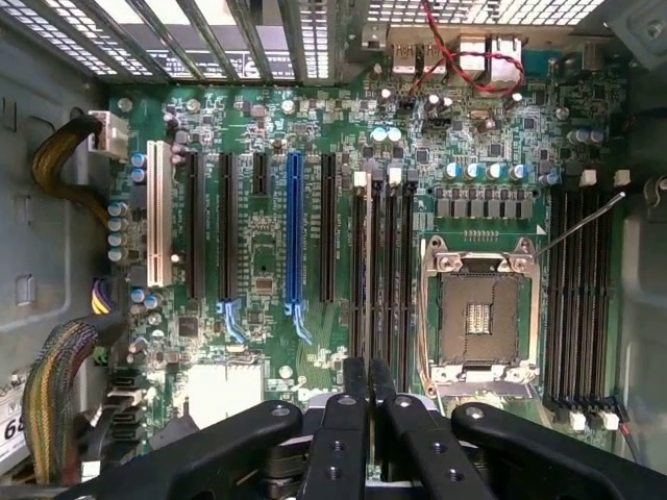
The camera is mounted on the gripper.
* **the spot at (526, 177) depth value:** 0.253 metres
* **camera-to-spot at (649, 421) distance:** 0.241 metres
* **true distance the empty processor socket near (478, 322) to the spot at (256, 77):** 0.202 metres
